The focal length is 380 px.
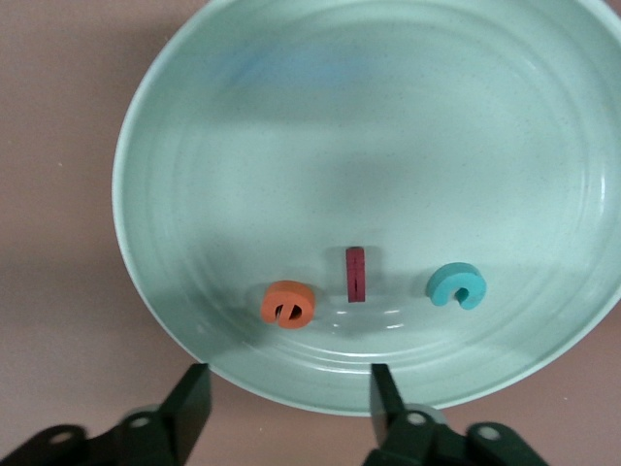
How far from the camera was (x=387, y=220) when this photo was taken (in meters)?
0.159

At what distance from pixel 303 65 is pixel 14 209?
0.467 ft

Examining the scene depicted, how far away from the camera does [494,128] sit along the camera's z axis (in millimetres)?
137

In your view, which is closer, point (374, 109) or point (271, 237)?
point (374, 109)

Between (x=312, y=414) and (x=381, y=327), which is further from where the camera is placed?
(x=312, y=414)

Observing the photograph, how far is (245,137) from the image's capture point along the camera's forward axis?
0.140 m

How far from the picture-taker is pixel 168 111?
0.123 m

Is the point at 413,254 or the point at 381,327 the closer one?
the point at 413,254

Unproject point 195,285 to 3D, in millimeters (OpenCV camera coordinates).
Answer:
(-53, 22, 168)

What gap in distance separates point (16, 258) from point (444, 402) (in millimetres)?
221

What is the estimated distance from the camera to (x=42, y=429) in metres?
0.255

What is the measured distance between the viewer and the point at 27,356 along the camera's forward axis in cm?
21.6

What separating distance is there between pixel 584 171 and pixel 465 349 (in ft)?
0.320

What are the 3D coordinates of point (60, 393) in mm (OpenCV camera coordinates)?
(-159, 98, 234)

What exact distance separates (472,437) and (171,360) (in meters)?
0.169

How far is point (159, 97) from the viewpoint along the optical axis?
0.117 meters

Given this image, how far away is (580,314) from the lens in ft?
0.514
